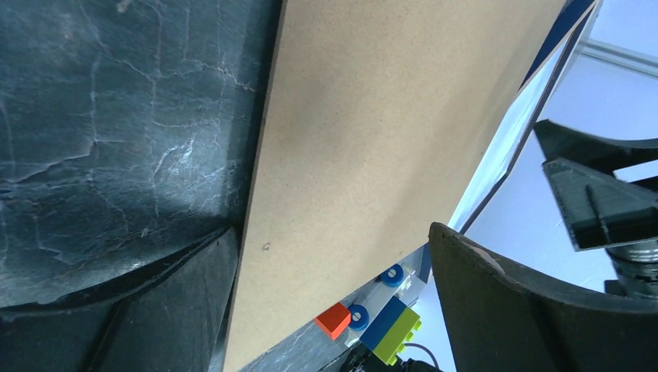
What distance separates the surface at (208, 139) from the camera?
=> 11.3 centimetres
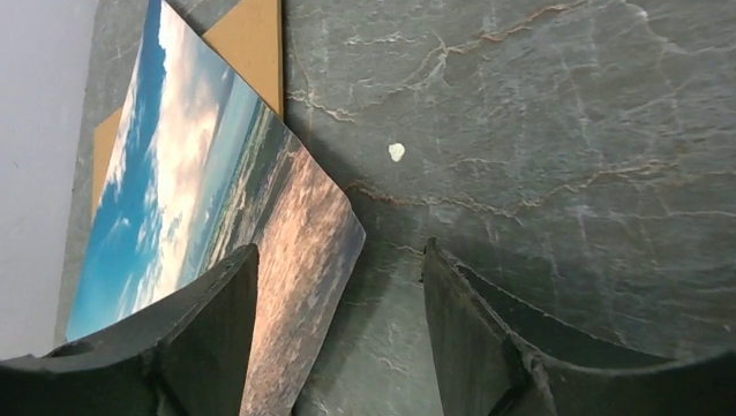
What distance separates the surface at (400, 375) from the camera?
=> 16.3 centimetres
